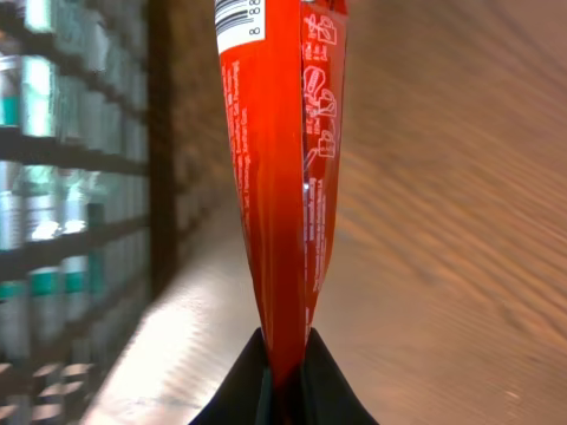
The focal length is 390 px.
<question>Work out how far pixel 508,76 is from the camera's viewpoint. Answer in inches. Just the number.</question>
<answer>12.6</answer>
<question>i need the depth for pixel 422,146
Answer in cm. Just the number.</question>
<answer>32.2</answer>
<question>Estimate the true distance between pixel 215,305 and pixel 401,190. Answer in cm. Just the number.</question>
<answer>18.5</answer>
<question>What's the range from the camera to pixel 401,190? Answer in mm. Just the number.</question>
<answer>324</answer>
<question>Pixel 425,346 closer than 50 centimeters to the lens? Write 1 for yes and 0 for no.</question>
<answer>1</answer>
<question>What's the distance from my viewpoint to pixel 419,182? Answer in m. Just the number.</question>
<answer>0.324</answer>
